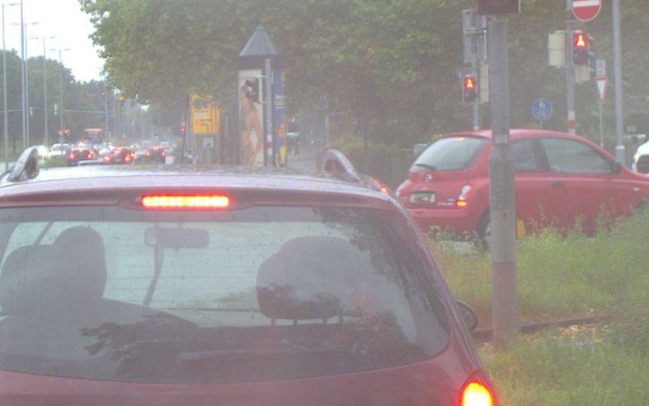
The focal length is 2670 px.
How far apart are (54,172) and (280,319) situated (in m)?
0.62

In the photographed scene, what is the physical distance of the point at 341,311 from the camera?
6163 millimetres

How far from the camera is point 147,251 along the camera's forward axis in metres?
6.09

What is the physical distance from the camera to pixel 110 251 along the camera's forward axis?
6.12 meters

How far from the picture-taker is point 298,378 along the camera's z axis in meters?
6.09

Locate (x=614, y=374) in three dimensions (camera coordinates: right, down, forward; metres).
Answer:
(1.46, 0.86, 13.59)

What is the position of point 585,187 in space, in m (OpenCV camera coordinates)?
(3.14, -0.18, 32.46)

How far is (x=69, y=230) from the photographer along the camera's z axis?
611 centimetres

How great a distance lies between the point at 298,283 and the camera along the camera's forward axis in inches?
242

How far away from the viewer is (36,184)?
20.7 feet

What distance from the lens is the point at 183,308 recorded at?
6.08 meters

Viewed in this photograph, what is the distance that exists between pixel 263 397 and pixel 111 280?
1.46 feet

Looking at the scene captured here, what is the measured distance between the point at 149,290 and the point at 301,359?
0.38 m

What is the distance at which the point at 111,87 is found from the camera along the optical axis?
20.1 ft

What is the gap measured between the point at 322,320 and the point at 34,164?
0.75m

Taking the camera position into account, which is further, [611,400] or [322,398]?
[611,400]

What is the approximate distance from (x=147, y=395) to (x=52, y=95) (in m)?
0.71

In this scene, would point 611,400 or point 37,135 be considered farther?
point 611,400

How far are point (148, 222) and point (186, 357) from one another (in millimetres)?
333

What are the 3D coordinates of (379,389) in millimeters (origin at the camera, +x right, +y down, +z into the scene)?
(125, 422, 6110)

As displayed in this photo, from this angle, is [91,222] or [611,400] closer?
[91,222]
